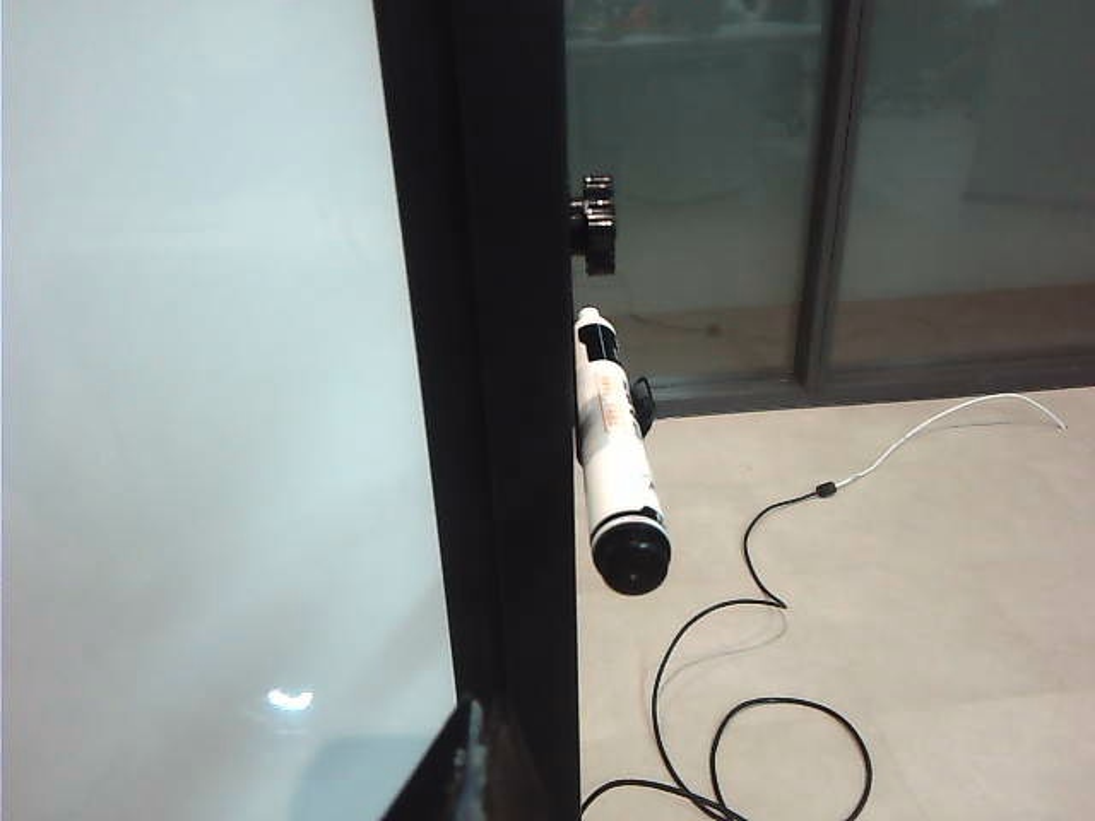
How far back from the lens is the black knob at pixel [594, 209], in millimeters? Answer in JSON.
Answer: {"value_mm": 168}
Looking at the black knob at pixel [594, 209], how wide is it, in millimeters? Answer in JSON.
Answer: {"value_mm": 10}
What's the overall length of the black knob at pixel [594, 209], in millimeters? Answer in JSON.
Answer: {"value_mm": 21}
